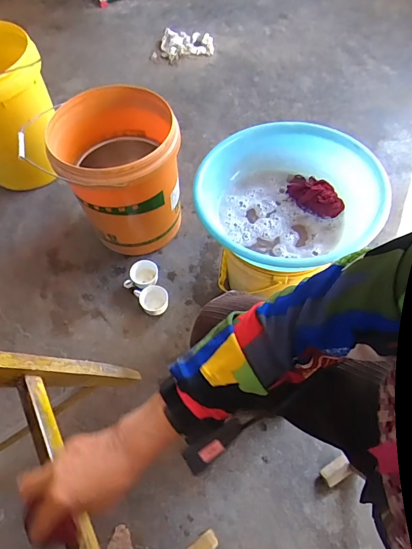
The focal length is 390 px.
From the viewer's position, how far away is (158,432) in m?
0.396

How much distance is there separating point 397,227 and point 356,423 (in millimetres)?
811

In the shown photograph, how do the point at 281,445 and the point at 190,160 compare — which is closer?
the point at 281,445

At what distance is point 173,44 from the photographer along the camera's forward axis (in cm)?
161.6

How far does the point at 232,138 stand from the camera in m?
0.796

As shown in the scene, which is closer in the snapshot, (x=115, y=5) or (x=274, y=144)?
(x=274, y=144)

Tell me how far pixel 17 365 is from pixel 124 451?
0.720 feet

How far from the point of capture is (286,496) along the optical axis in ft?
2.612

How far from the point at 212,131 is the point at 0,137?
0.670 m

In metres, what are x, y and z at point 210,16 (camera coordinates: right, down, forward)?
(0.022, -1.196, 1.789)

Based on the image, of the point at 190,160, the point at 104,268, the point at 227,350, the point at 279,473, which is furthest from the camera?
the point at 190,160

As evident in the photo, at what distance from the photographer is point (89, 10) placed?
69.83 inches

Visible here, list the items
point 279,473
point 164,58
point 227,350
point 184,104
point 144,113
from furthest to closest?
point 164,58, point 184,104, point 144,113, point 279,473, point 227,350

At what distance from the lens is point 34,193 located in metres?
1.195

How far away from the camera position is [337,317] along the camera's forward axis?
1.069ft

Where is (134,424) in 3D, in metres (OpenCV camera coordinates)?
(-0.075, 0.157, 0.404)

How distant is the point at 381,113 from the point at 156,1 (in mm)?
1241

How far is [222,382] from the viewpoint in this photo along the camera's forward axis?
1.286ft

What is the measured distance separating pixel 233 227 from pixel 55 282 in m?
0.558

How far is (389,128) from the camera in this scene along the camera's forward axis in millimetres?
1352

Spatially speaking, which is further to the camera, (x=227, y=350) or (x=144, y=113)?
(x=144, y=113)

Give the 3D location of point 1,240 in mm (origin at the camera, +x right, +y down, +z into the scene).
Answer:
(-610, -103, 1151)

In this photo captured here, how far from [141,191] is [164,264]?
25.7 centimetres
